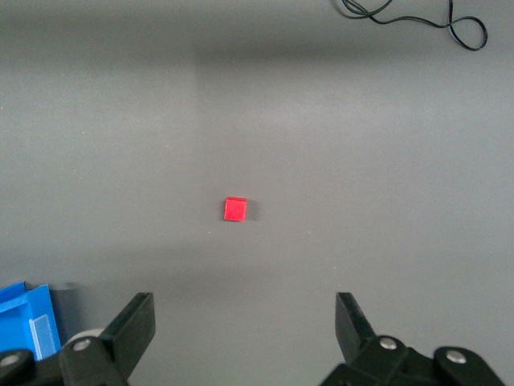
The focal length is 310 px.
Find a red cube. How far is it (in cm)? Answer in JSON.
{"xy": [236, 204], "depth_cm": 56.0}
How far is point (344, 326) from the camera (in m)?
0.130
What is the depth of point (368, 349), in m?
0.102
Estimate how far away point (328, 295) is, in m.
0.608
